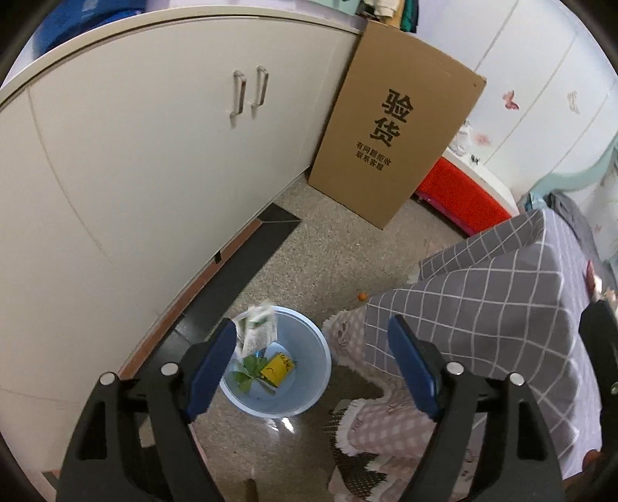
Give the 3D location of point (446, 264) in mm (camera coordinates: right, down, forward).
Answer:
(269, 12, 417)

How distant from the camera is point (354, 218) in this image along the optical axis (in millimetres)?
1098

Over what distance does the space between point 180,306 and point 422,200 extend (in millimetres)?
1403

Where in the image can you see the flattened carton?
(258, 327)

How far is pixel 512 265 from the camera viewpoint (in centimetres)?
19.5

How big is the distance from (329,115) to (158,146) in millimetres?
764

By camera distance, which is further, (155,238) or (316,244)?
(316,244)

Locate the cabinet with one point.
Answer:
(155, 154)

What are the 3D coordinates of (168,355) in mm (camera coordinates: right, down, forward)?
(-454, 311, 613)

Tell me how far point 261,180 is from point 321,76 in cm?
40.0

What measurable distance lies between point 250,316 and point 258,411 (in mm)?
209

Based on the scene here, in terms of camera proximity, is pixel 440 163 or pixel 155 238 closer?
pixel 155 238

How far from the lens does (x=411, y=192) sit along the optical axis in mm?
907

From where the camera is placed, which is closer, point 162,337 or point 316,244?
point 162,337

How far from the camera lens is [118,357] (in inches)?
17.90

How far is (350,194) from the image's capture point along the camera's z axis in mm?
1050

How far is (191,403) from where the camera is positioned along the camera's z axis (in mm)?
58

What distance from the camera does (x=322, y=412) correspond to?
64.4cm

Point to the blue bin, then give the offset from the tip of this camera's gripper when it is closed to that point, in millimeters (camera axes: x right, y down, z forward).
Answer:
(309, 402), offset (-2, 260, 293)

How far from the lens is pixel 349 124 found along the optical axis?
0.813 meters
